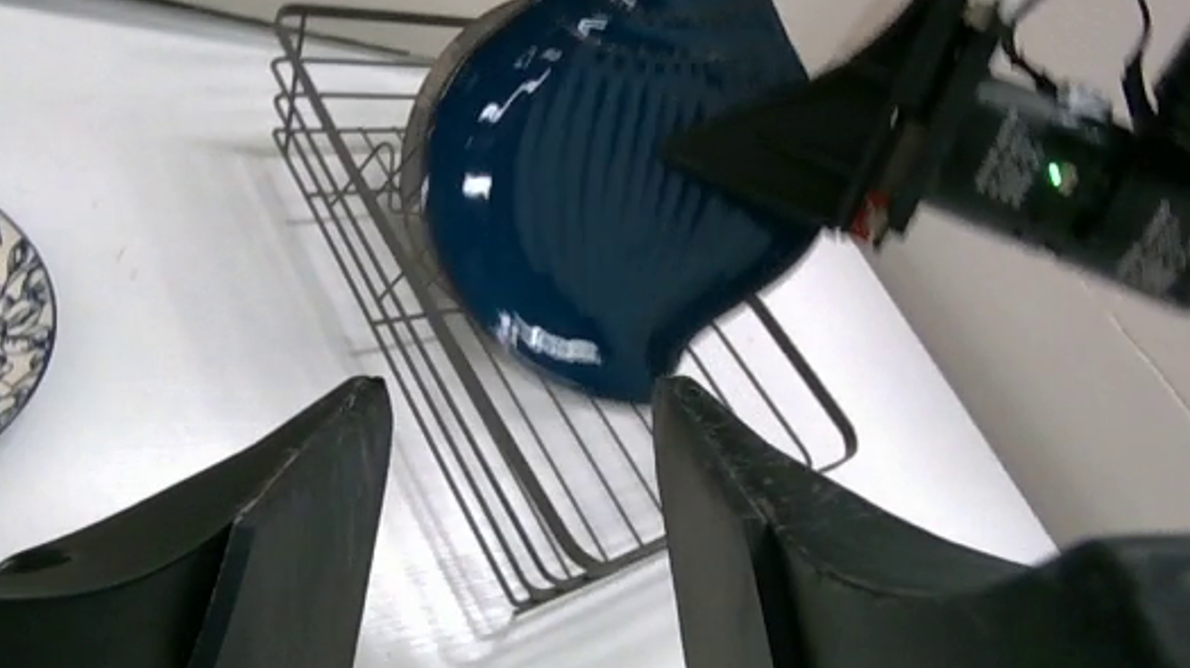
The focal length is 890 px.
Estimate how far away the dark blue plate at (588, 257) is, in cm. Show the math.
Real size ≈ 16.7 cm
Opposite edges: (466, 309), (779, 20)
Size in pixels = √((779 − 466)² + (309 − 20)²) = 426 px
Distance = focal length × real size ÷ size in pixels = 890 × 16.7 ÷ 426 = 34.9 cm
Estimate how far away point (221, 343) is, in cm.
51.3
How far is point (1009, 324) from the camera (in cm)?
87.5
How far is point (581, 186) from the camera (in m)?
0.347
